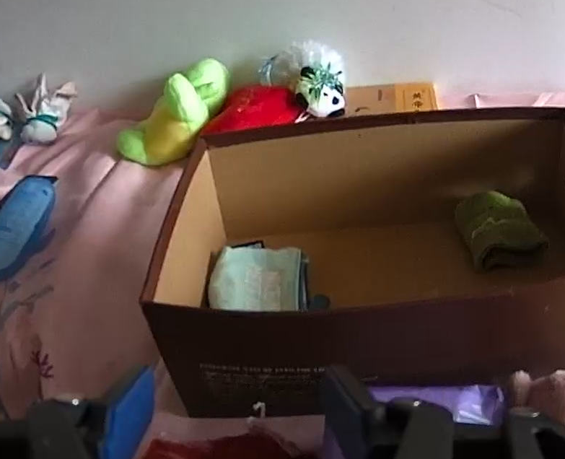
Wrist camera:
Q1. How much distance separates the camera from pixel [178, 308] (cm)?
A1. Roughly 27.1cm

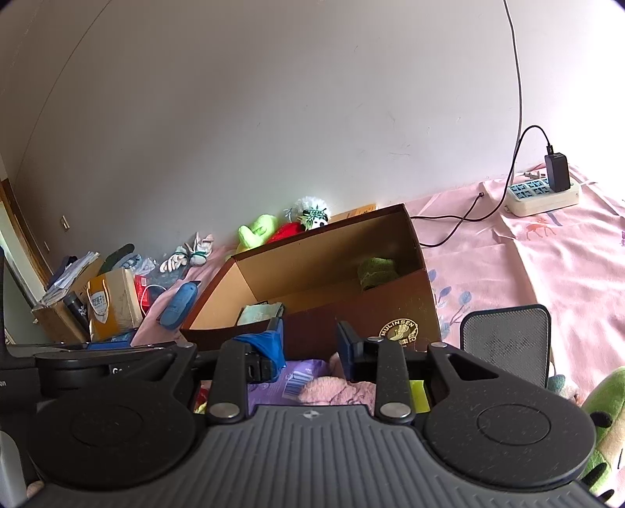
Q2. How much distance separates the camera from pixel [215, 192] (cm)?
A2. Roughly 86.4cm

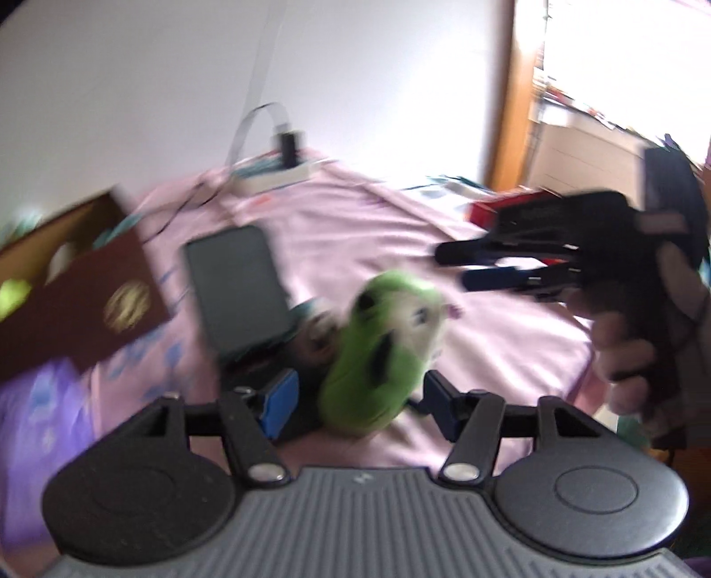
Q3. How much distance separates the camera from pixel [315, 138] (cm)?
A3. Roughly 82.0cm

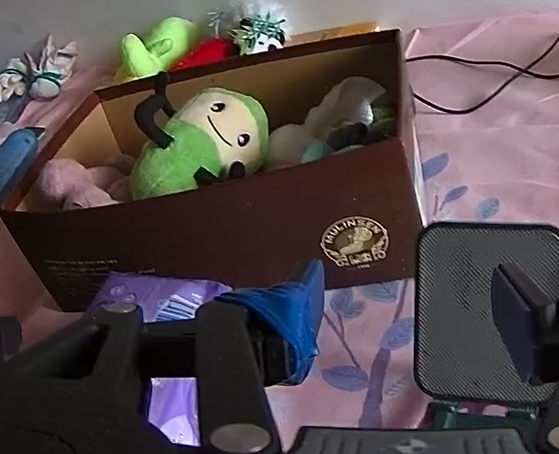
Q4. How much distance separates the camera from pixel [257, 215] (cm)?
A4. Roughly 35.7cm

